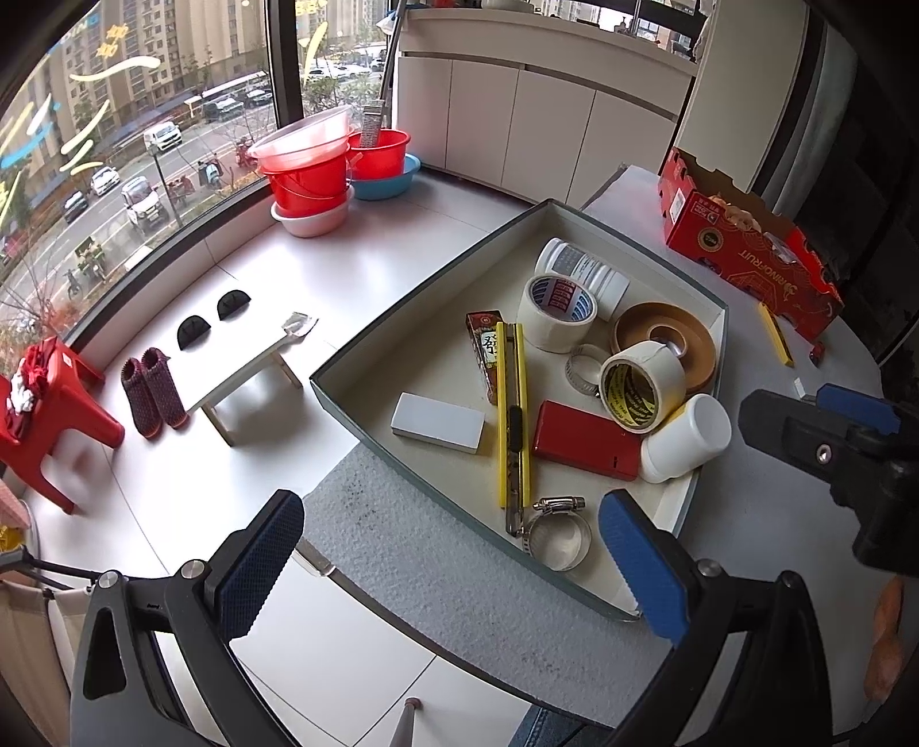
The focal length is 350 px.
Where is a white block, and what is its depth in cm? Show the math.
Position in the image: (437, 422)
Opposite edges: (394, 412), (481, 433)
Size in pixels = sqrt((481 - 394)**2 + (433 - 412)**2) = 89 px
True size ~ 5.0 cm
Distance from the camera = focal length * true size / size in pixels = 350 * 5.0 / 89 = 19.7 cm
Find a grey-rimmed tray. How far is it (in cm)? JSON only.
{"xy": [425, 287], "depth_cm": 22.1}
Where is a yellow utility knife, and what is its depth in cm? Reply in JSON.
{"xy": [513, 414], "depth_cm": 19.3}
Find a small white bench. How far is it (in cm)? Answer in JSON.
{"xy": [247, 374], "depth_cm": 66.1}
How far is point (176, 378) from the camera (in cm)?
59.6
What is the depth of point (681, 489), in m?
0.167
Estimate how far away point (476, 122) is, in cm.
109.8
